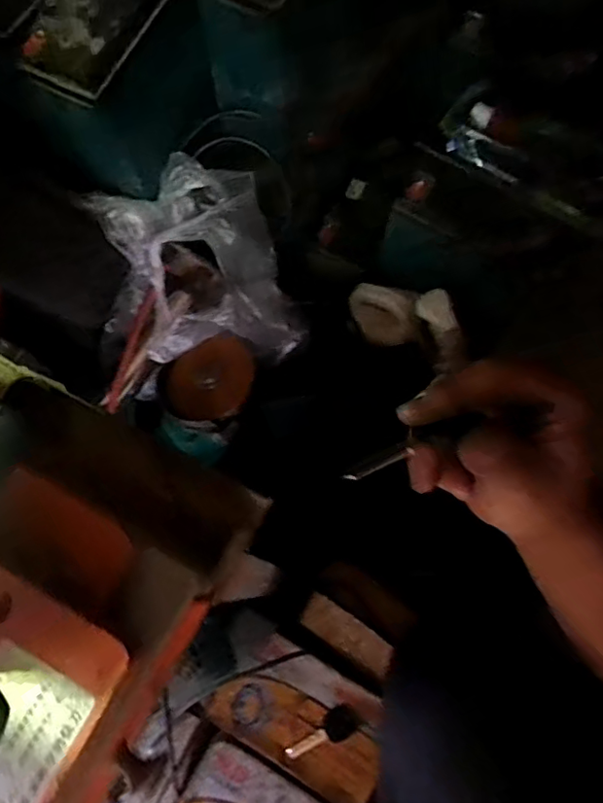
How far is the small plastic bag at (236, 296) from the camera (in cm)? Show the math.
Endpoints: (94, 193), (153, 397)
Real span ~ 20.1 cm
Span in the image = sqrt((153 - 94)**2 + (397 - 193)**2) = 212 px
Focal length ~ 560 px
Depth = focal length * real span / span in the image = 560 * 20.1 / 212 = 53.1 cm
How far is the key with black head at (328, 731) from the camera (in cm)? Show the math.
Endpoints: (292, 760), (354, 711)
Real span ~ 7.4 cm
Span in the image = sqrt((354 - 292)**2 + (760 - 711)**2) = 79 px
Depth = focal length * real span / span in the image = 560 * 7.4 / 79 = 52.5 cm
